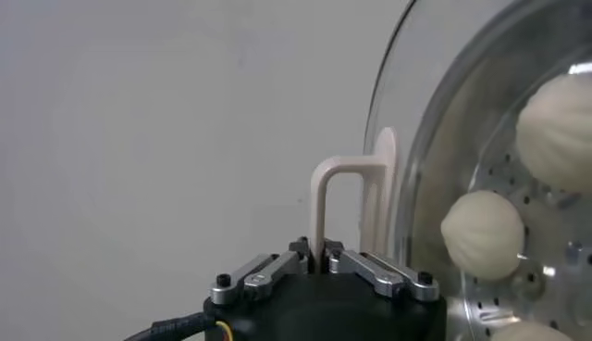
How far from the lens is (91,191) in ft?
1.83

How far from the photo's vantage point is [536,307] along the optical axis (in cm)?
22.8

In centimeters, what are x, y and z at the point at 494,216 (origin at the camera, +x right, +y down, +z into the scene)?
(16.4, 3.6, 25.3)

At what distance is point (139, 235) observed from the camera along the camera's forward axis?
22.32 inches

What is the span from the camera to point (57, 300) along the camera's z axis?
0.59 m

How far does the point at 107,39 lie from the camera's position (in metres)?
0.52

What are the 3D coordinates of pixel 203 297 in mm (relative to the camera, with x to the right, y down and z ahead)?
(-186, 240, 586)

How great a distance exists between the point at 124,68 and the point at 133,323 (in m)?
0.48

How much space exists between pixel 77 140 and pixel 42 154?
0.07 metres

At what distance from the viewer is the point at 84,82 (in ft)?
1.74

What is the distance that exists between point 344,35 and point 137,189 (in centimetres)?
45.9

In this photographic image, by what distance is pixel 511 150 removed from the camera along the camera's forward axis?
27.2 centimetres

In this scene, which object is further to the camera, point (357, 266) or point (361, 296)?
point (357, 266)

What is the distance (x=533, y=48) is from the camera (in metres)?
0.22

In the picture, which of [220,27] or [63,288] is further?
[63,288]

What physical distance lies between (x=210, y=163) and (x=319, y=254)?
1.253 ft

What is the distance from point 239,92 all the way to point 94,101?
0.851ft

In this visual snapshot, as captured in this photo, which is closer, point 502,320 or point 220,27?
point 502,320

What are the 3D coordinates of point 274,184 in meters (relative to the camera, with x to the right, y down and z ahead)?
(-0.045, 0.021, 0.553)

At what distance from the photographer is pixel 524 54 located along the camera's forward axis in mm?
226

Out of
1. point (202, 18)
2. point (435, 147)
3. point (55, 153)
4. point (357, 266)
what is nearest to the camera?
point (357, 266)

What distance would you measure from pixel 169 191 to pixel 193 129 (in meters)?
0.12

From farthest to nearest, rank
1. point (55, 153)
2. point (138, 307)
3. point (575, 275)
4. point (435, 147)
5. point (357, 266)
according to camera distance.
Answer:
point (138, 307)
point (55, 153)
point (435, 147)
point (575, 275)
point (357, 266)
